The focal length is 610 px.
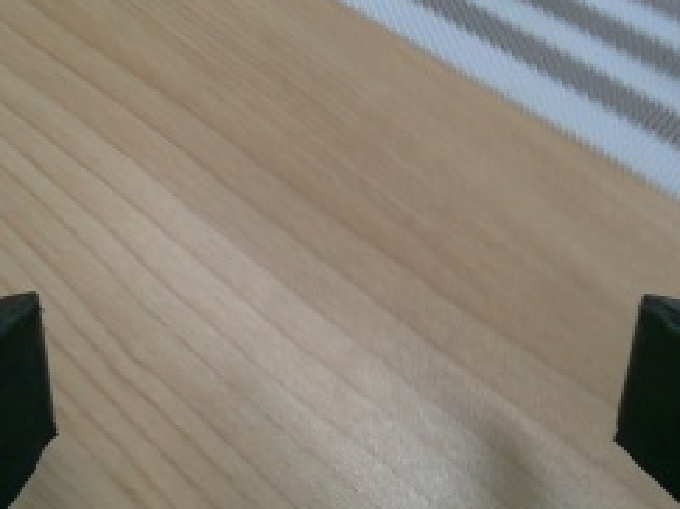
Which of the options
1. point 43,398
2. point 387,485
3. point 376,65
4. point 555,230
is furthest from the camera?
point 376,65

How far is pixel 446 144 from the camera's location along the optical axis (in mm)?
164

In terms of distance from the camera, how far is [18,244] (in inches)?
5.48

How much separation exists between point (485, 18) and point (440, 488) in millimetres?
137

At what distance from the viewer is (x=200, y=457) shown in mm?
120

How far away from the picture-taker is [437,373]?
0.133 metres

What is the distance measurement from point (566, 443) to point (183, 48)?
0.142m

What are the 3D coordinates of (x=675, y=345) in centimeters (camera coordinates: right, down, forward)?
(4.4, 1.2, 8.4)

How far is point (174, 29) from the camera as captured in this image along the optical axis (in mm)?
178

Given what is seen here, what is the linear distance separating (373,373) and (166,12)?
0.412 ft

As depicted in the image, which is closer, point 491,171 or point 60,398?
point 60,398

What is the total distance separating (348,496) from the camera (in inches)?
4.67

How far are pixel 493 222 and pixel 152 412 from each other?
0.091m

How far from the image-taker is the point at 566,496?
12.2cm

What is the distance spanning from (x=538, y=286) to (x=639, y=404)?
5.5 cm

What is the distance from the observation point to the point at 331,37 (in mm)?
181

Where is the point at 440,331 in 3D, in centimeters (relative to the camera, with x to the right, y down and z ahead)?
(2.2, 1.7, 13.7)

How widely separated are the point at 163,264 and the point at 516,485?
0.090 metres

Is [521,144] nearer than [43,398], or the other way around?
[43,398]

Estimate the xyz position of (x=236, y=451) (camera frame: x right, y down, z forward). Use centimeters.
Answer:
(-2.1, 4.0, 12.1)

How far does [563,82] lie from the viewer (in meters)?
0.178

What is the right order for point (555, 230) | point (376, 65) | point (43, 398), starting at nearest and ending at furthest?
point (43, 398) → point (555, 230) → point (376, 65)

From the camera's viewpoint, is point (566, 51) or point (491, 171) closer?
point (491, 171)
